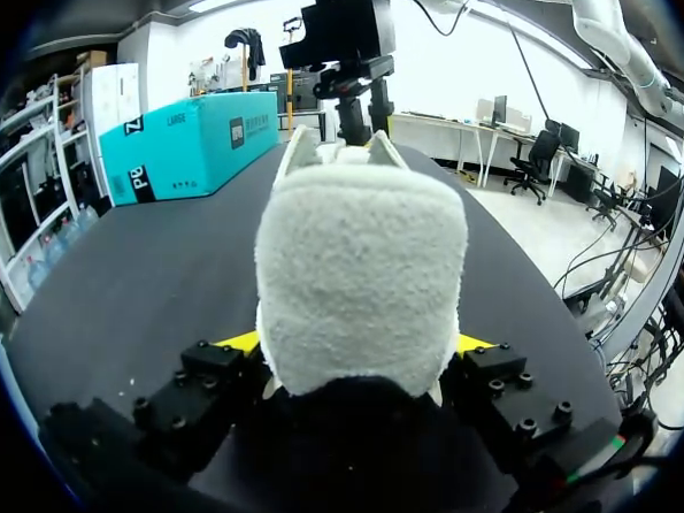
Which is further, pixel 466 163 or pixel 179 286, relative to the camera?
pixel 466 163

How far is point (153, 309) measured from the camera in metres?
0.151

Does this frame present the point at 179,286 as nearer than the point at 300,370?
No

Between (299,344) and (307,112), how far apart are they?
268.8 cm

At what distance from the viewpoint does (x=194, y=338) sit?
137 millimetres

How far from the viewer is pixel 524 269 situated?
0.637 ft

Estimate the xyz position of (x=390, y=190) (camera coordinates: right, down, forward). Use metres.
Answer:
(0.011, -0.015, 0.052)

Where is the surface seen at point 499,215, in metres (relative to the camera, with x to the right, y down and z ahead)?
(1.496, -0.376, 1.932)

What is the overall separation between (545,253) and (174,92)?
4.657m

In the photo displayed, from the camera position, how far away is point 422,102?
2.519 meters

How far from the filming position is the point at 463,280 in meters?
0.185

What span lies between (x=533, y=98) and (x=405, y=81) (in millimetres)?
2175

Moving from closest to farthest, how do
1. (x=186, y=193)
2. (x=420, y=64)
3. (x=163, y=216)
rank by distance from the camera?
(x=163, y=216)
(x=186, y=193)
(x=420, y=64)

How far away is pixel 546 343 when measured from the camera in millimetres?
124

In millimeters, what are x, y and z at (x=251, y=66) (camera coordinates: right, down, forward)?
(-968, -1941, 1792)

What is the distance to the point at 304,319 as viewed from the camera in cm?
6.0

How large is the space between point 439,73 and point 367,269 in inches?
135.19

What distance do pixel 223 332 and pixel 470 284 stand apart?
0.192 m

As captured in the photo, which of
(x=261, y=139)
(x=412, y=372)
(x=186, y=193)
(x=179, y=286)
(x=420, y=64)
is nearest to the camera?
(x=412, y=372)

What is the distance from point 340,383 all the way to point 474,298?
5.82 inches

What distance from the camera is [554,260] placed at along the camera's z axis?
1392 millimetres

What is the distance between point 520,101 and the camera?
7.515 ft

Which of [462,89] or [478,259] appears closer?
[478,259]
